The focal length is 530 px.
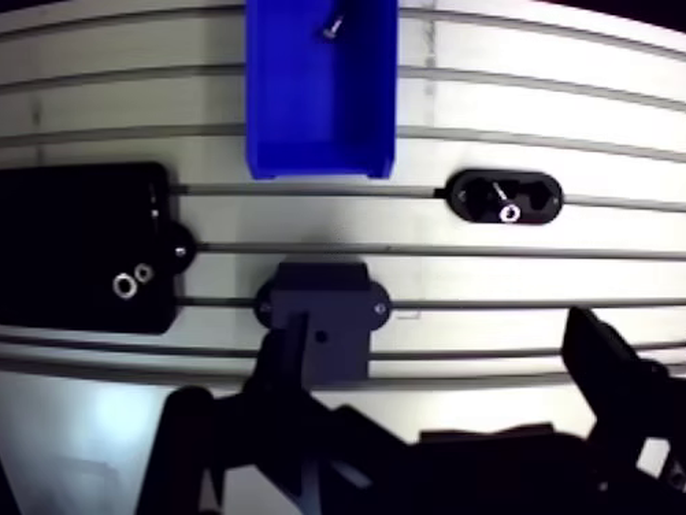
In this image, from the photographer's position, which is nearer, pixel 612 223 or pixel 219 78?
pixel 219 78

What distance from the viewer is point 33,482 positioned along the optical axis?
19.69 inches

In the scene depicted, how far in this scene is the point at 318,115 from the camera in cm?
41.1

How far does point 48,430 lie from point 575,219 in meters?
0.57

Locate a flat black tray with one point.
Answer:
[58,233]

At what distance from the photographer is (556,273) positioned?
457mm

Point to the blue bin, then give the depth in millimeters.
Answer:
(322, 97), 407 millimeters

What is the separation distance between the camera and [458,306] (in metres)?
0.47

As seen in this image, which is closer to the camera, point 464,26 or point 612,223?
point 464,26

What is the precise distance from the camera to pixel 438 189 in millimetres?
441

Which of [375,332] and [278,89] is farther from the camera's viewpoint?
[375,332]

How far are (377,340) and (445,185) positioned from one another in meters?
0.15

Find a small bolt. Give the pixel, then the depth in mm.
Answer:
[334,26], 381 mm

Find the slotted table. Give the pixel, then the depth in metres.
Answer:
(590, 108), 0.416 metres

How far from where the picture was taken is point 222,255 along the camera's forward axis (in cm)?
44.5

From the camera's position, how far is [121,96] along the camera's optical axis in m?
0.40

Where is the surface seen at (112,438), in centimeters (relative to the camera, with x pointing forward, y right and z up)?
(48.3, -23.8, -18.7)

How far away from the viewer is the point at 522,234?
1.467 ft

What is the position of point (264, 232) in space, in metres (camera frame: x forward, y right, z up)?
(0.441, -0.066, 0.021)

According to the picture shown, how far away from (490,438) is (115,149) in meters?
0.41

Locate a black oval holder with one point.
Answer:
(538,196)

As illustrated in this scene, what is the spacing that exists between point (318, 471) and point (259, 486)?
0.45 m
